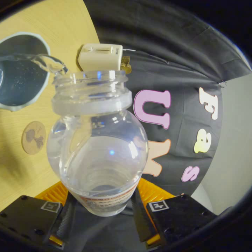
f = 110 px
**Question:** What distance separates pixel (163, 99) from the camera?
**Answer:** 0.923 meters.

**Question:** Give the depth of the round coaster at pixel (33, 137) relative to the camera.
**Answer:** 0.206 meters.

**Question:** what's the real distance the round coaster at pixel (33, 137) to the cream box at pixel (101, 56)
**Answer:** 0.368 meters.

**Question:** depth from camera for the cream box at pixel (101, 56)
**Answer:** 0.333 meters.

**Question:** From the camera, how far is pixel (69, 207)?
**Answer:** 0.061 meters.

